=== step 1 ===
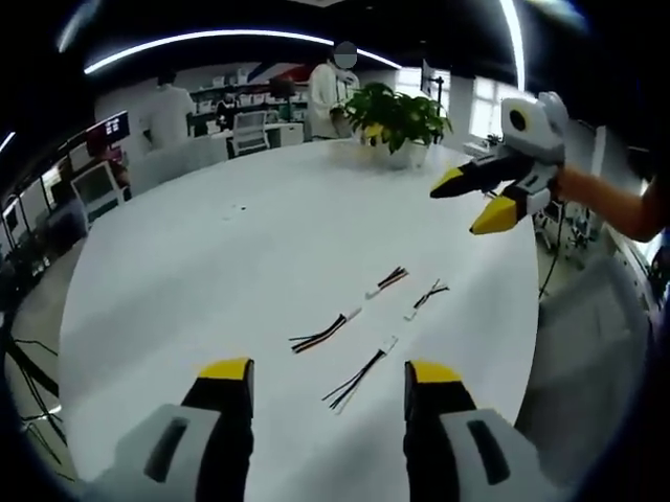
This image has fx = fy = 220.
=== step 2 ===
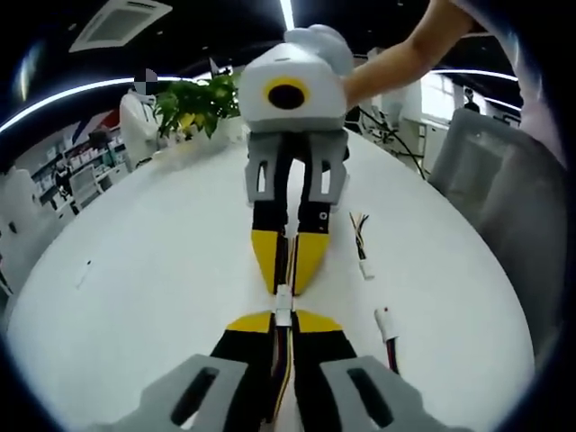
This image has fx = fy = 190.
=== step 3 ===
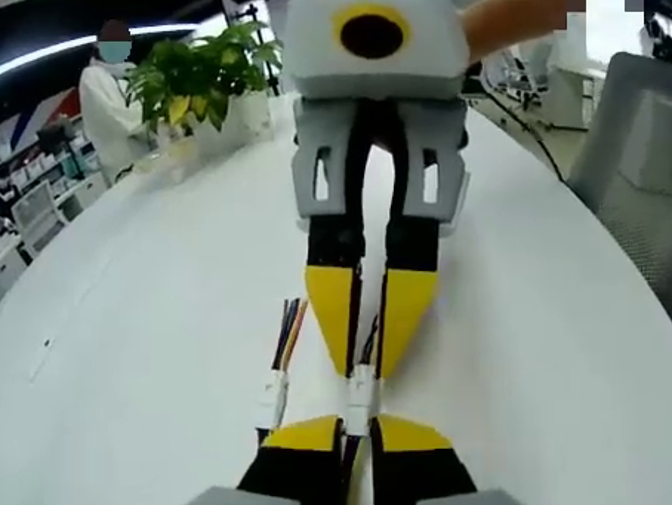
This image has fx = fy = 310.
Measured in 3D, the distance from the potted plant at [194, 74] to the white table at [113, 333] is 535 millimetres.
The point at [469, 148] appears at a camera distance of 377 millimetres.
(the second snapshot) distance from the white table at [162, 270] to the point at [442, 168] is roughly 455 millimetres
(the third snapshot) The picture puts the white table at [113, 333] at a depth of 230 millimetres.
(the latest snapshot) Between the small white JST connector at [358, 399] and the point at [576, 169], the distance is 320 millimetres.
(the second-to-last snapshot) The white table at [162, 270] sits 170 millimetres from the camera.
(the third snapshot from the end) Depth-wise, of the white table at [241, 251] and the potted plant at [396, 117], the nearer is the white table.
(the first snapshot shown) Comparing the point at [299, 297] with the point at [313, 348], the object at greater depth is the point at [299, 297].
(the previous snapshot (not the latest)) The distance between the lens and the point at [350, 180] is 297 millimetres.
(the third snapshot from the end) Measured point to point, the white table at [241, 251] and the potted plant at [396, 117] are 629 millimetres apart.
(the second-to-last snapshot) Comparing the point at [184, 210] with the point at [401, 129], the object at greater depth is the point at [401, 129].
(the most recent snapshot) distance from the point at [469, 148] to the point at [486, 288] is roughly 269 millimetres
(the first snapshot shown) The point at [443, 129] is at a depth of 619 millimetres.
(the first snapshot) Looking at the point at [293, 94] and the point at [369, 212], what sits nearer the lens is the point at [369, 212].
